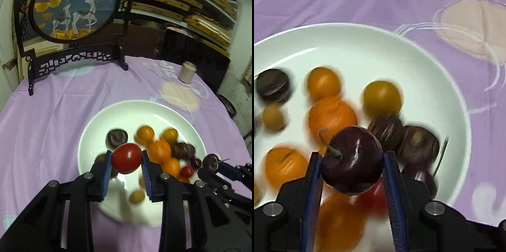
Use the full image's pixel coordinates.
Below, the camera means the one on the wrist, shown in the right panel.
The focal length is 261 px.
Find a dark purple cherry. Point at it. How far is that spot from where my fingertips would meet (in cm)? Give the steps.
Where the fingertips would meet: pixel (357, 166), depth ≈ 12.9 cm
Dark purple cherry: pixel (352, 166), depth ≈ 10.8 cm
Ahead = object depth - fingertip depth = 10.8 - 12.9 = -2.1 cm
Right of the fingertips ≈ -0.2 cm
Down from the fingertips ≈ -0.6 cm
Straight-line distance = sqrt(ahead^2 + right^2 + down^2) = sqrt((-2.1)^2 + (-0.2)^2 + (-0.6)^2) = 2.2 cm
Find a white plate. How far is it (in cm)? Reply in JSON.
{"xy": [342, 42], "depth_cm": 28.9}
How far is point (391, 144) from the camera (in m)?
0.19
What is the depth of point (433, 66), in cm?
24.1
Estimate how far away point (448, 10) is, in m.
0.36
